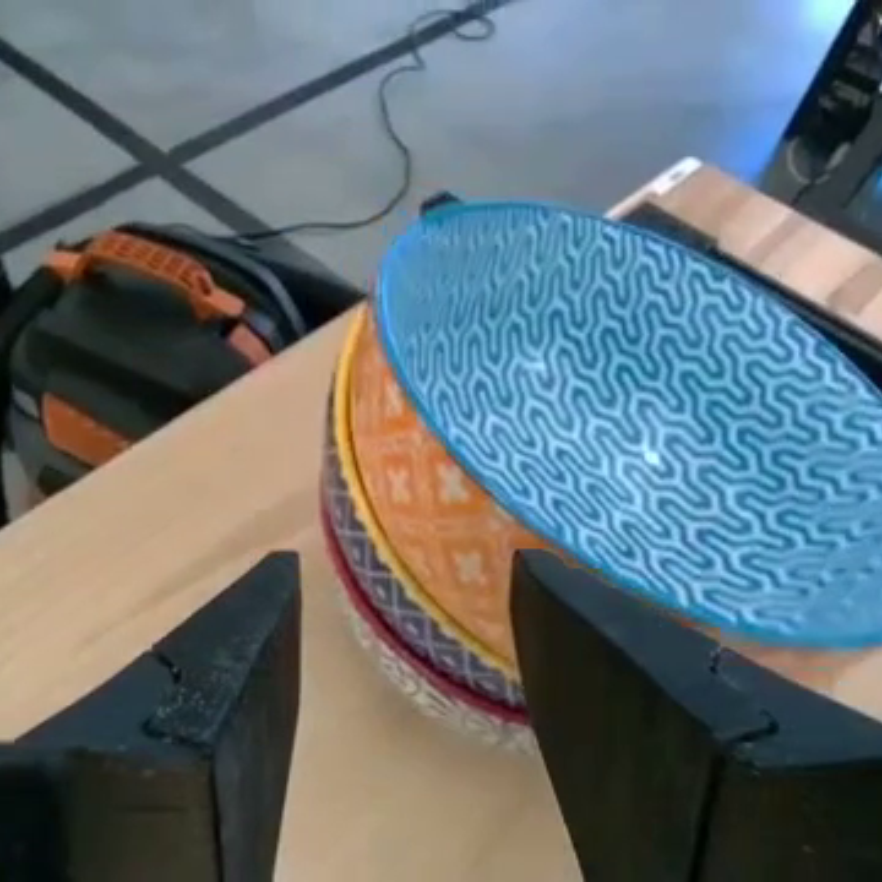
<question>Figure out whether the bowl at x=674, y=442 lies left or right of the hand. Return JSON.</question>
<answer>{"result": "right"}</answer>
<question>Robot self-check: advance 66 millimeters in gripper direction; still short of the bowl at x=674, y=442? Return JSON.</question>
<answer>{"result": true}</answer>
